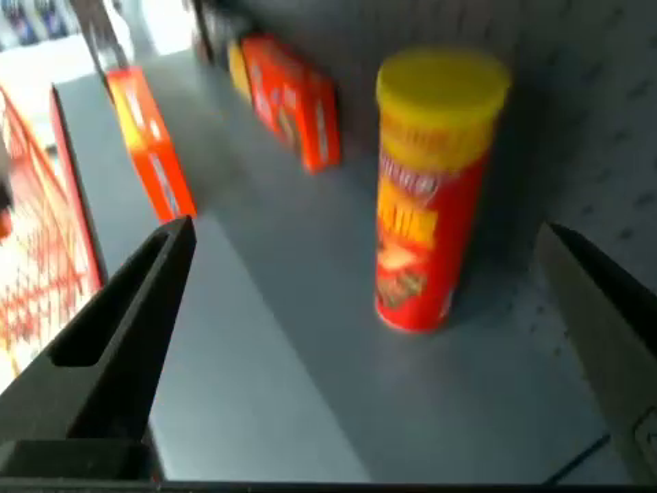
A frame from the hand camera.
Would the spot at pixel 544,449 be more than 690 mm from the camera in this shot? No.
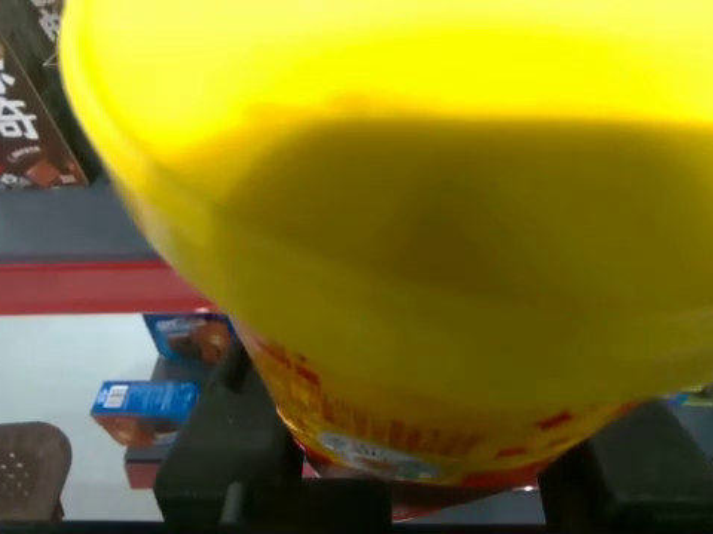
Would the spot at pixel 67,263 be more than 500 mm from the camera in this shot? No.
